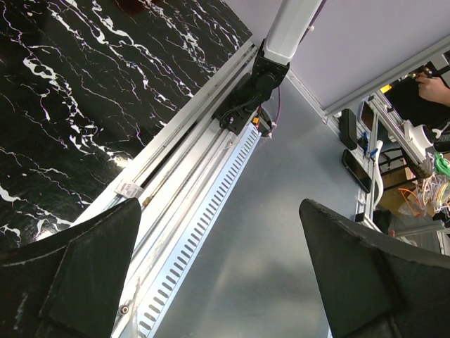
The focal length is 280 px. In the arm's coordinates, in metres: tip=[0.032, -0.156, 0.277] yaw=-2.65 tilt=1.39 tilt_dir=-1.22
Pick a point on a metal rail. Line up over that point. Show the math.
Metal rail: at (190, 176)
Spot straight below the gripper: (96, 265)
Error right in the image ≈ 0.125 m
Error up in the image ≈ 0.162 m
Image right, in the arm's axes = (cos(yaw), sin(yaw)) = (cos(-2.65), sin(-2.65)) = (-0.882, -0.472)
Image up, in the arm's axes = (-sin(yaw), cos(yaw)) = (0.472, -0.882)
Move = error right × image right + error up × image up = 0.125 × (-0.882, -0.472) + 0.162 × (0.472, -0.882) = (-0.034, -0.202) m
Target = tip + move = (0.032, -0.156) + (-0.034, -0.202) = (-0.002, -0.358) m
Distance to move = √((-0.034)² + (-0.202)²) = 0.205 m
Lined up before the move (within 0.02 m)? 0.205 ≥ 0.02, so no
